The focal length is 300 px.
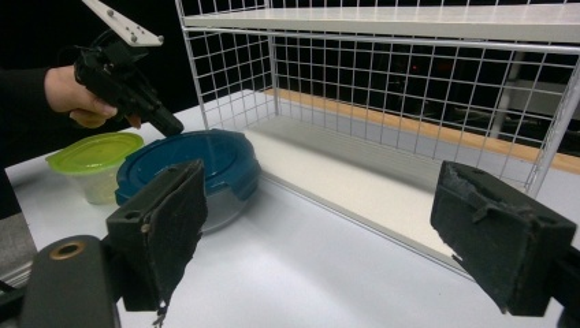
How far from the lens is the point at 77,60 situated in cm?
34.2

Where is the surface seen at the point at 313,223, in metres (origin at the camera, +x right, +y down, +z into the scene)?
(0.027, 0.065, 0.324)

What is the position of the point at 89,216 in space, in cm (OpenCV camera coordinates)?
(-24.2, 6.4, 35.8)

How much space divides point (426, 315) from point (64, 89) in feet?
1.454

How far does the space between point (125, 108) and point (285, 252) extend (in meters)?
0.254

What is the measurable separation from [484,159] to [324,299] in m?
0.309

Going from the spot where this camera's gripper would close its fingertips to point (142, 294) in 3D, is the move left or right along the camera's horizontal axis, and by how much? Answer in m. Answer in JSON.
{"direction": "left", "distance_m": 0.043}

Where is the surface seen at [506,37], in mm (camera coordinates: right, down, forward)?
(127, -74, 173)

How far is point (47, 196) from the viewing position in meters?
0.401

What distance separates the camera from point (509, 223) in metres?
0.065

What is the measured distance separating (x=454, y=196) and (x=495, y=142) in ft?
1.442

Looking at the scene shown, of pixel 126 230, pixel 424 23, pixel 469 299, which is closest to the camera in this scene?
pixel 126 230

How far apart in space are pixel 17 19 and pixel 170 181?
1197 millimetres

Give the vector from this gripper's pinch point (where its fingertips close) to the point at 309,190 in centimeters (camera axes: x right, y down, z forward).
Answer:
(1.5, 2.6, 24.2)

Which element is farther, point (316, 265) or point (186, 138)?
point (186, 138)

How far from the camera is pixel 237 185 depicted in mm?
292

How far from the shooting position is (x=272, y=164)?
408 millimetres

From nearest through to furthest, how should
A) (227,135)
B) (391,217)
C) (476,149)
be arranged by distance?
1. (391,217)
2. (227,135)
3. (476,149)

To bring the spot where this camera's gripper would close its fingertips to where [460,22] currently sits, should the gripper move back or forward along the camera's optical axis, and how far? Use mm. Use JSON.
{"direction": "forward", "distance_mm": 73}

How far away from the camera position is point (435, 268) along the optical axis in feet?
0.863

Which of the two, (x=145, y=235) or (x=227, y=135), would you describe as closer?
(x=145, y=235)

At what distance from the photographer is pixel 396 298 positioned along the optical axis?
0.791ft

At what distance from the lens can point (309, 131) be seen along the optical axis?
0.488m

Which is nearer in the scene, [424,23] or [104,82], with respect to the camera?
[424,23]

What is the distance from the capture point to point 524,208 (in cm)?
6.4

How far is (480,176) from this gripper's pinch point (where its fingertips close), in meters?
0.054

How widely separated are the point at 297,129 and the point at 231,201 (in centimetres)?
23.7
